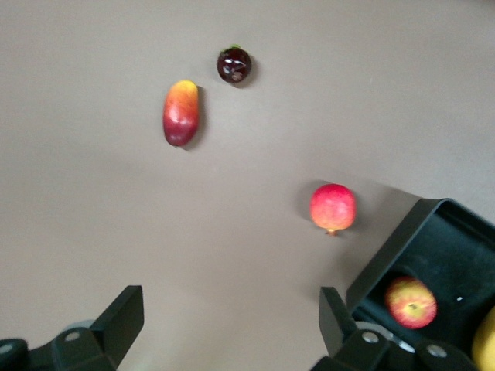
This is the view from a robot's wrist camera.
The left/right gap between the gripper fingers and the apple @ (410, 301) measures 25.7 centimetres to the right.
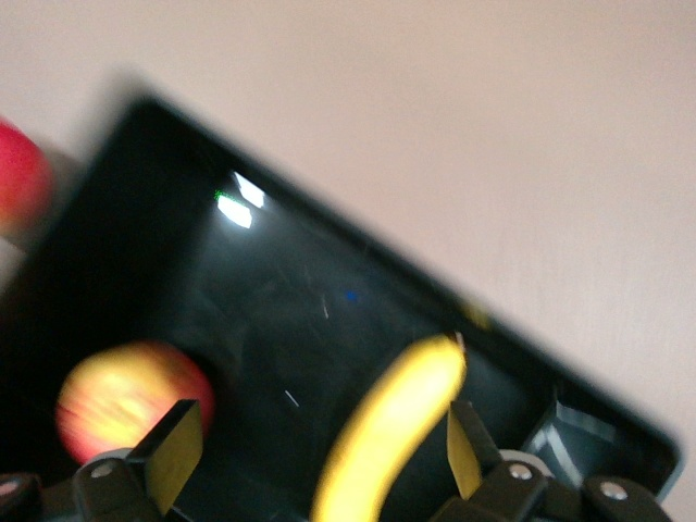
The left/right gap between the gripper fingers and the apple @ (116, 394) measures 11.7 centimetres to the left.
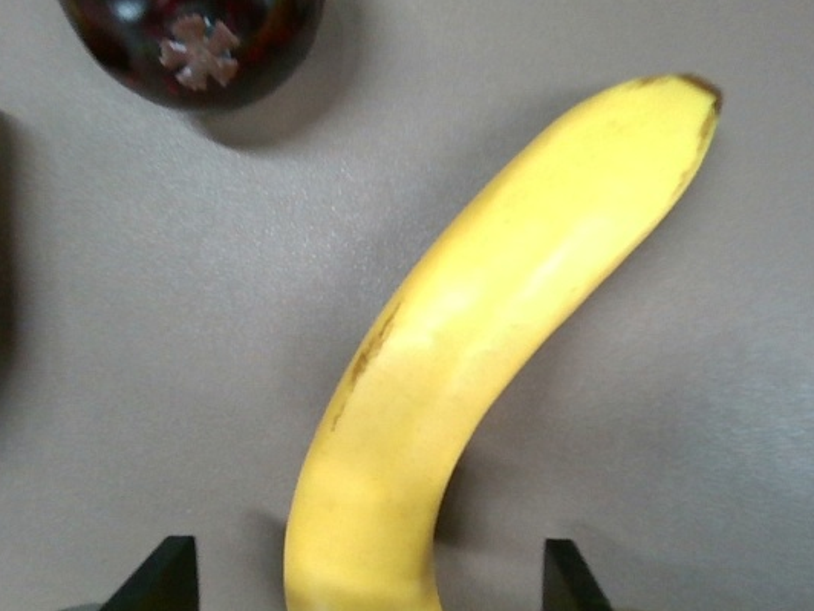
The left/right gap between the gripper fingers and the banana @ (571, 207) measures 4.7 centimetres to the right.
